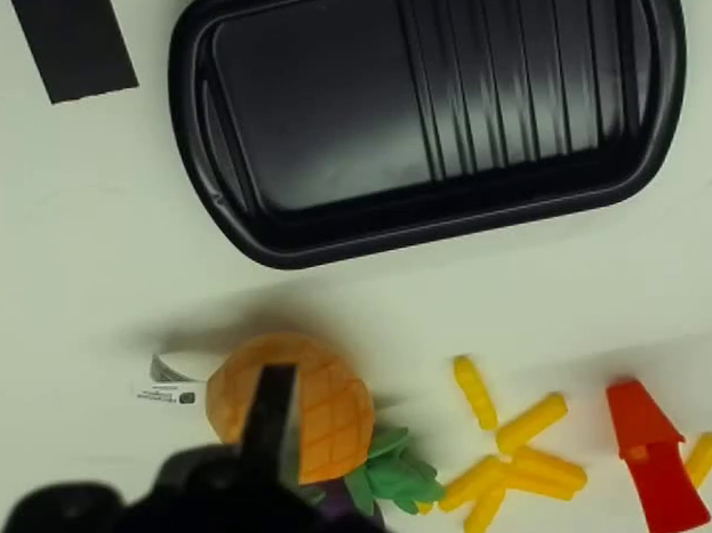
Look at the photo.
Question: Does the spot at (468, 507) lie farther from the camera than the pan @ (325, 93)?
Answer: yes

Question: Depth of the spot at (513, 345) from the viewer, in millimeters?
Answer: 525 mm

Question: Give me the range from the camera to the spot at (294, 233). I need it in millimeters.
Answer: 476 mm

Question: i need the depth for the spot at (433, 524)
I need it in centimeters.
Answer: 60 cm

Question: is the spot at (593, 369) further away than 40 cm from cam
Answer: yes

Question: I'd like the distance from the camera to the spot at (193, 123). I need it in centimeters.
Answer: 43 cm

